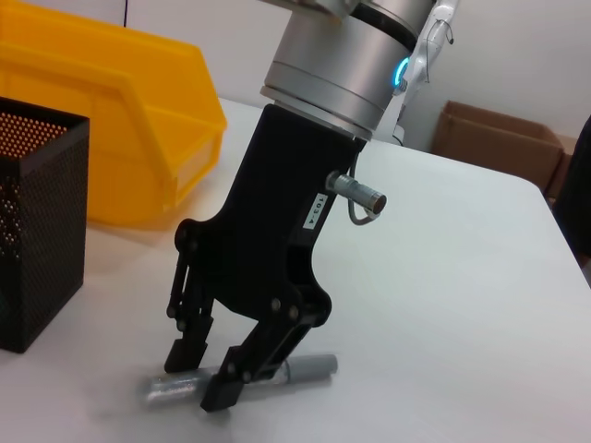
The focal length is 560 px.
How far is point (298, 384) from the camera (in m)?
0.315
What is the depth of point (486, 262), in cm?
50.2
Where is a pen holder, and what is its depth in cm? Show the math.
Location: (42, 240)
Edges: (44, 108), (44, 327)
Span in pixels = 327 - 108 = 219 px
Actual span ≈ 11.9 cm
Distance = focal length · actual span / span in pixels = 560 · 11.9 / 219 = 30.4 cm
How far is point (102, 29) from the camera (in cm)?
48.2
